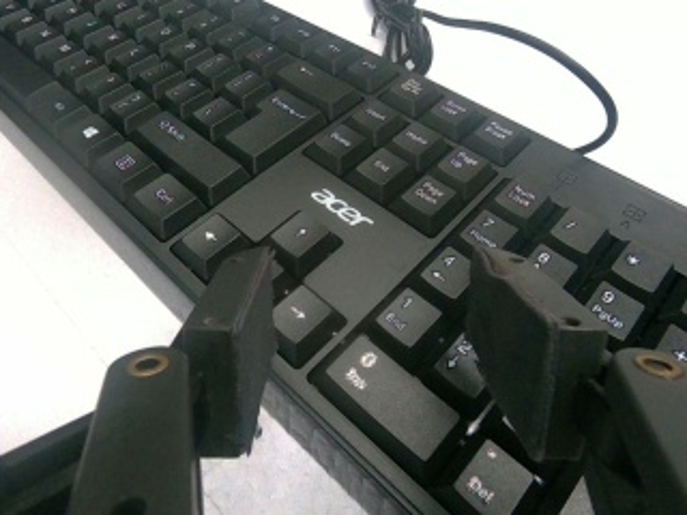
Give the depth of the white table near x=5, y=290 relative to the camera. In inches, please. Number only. 5.9
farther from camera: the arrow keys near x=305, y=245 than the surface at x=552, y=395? yep
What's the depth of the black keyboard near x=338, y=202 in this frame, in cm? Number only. 15.1
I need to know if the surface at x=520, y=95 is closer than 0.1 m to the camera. nope
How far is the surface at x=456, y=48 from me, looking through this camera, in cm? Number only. 23.9
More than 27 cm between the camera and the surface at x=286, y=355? nope
